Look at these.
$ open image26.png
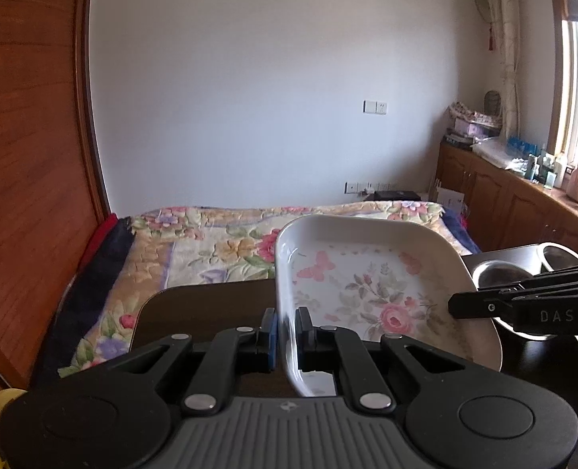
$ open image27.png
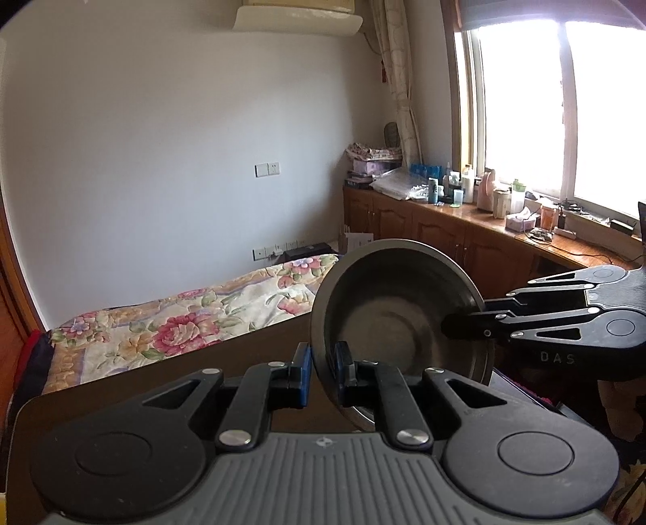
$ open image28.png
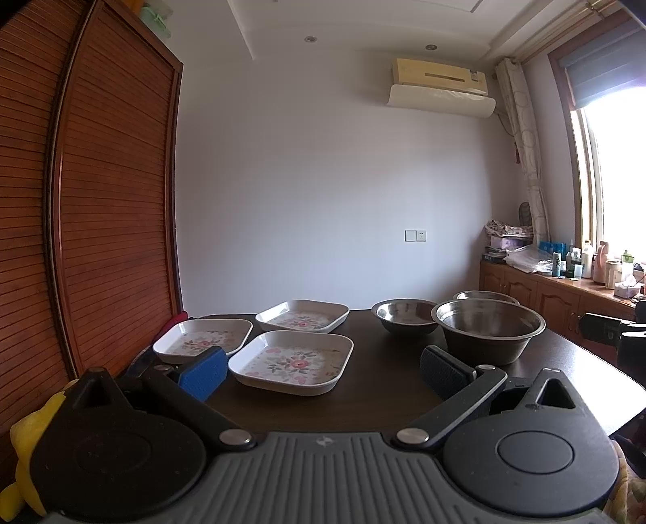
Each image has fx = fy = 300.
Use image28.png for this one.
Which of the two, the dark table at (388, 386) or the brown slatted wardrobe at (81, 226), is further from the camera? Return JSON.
{"answer": "brown slatted wardrobe"}
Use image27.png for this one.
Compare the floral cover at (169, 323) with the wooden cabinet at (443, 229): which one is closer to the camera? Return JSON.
{"answer": "floral cover"}
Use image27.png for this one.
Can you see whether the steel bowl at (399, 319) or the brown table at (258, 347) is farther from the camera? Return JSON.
{"answer": "brown table"}
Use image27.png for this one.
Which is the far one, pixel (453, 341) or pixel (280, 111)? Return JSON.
{"answer": "pixel (280, 111)"}
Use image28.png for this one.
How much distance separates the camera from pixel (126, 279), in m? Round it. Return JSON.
{"answer_m": 0.9}
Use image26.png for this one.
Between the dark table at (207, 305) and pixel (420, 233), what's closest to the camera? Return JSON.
{"answer": "pixel (420, 233)"}
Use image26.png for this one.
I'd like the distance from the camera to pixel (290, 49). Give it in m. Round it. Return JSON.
{"answer_m": 1.5}
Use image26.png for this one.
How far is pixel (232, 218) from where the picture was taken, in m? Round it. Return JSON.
{"answer_m": 1.2}
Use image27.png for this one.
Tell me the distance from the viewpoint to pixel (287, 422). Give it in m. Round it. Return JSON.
{"answer_m": 0.3}
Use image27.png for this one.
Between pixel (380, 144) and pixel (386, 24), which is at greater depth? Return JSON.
{"answer": "pixel (380, 144)"}
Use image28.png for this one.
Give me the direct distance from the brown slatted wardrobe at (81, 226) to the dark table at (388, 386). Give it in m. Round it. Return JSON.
{"answer_m": 0.9}
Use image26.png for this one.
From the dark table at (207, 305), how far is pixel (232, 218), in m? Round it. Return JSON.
{"answer_m": 0.9}
